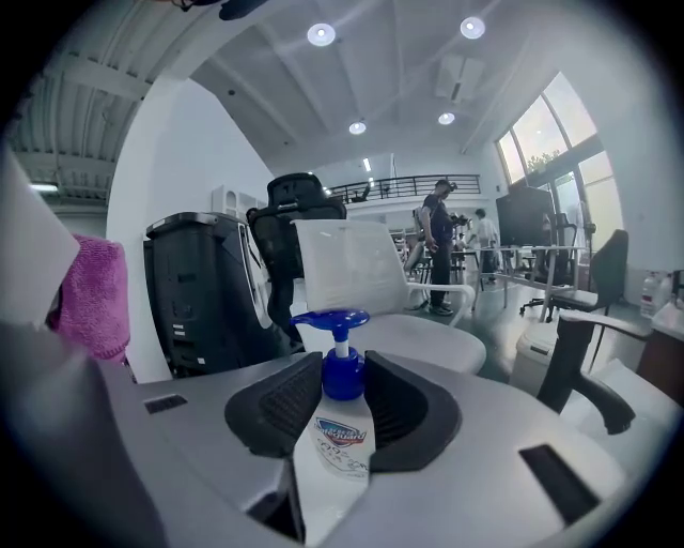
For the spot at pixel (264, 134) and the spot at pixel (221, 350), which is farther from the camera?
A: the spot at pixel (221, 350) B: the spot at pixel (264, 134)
B
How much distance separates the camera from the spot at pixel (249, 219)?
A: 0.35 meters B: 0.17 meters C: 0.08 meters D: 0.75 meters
D
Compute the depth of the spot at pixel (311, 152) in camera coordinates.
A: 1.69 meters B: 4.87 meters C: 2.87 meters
B
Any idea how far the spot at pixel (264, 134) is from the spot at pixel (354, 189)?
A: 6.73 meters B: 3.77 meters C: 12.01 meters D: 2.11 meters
B
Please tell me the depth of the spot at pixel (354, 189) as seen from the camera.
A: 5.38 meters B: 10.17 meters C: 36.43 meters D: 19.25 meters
A
